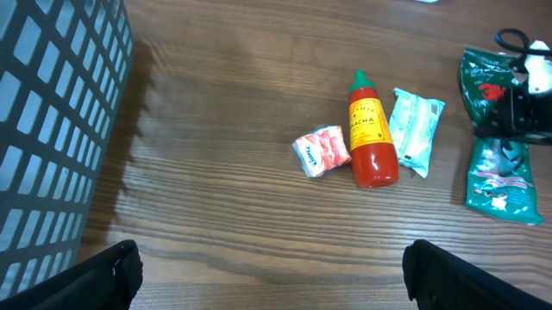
Question: If my eyes are on the green pack located at 501,193 and I'm where the camera is, should I glance right or left to spot the package located at 417,111?
Answer: left

Question: If the photo were cut along a vertical line running between the bottle located at 373,147 and the green pack located at 501,193, which piece would hold the green pack located at 501,193, the right or left one?
Answer: right

Question: Would cropping away the left half of the photo leave the package located at 417,111 in it?
Answer: yes

Question: Viewed in portrait after a clockwise quarter-turn, does the bottle located at 373,147 lie toward the bottom or top?
Answer: bottom

